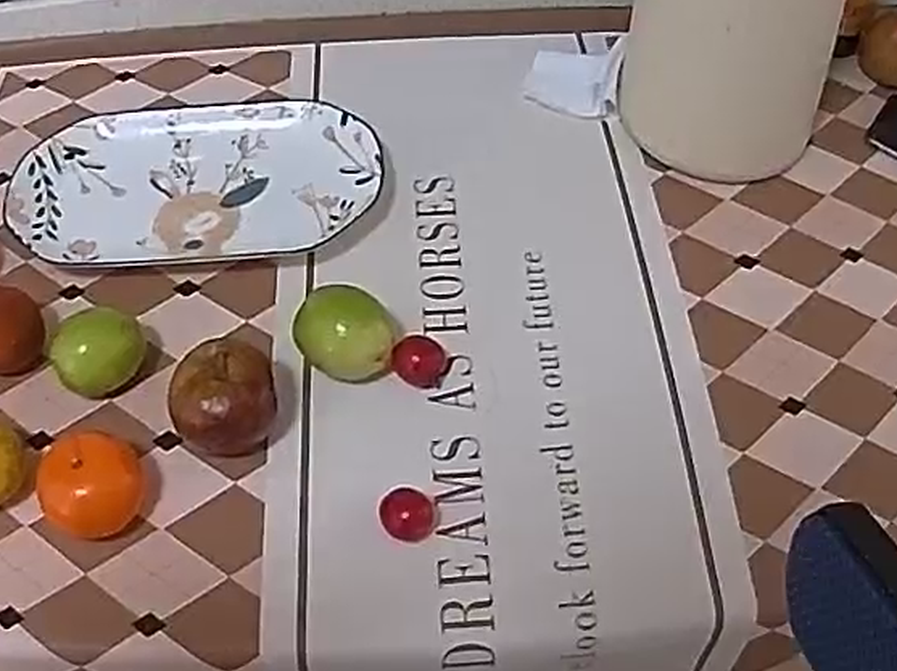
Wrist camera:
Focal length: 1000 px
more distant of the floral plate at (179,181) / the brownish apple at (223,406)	floral plate
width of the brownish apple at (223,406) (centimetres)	6.1
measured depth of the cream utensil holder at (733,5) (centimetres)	61.0
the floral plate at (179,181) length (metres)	0.279
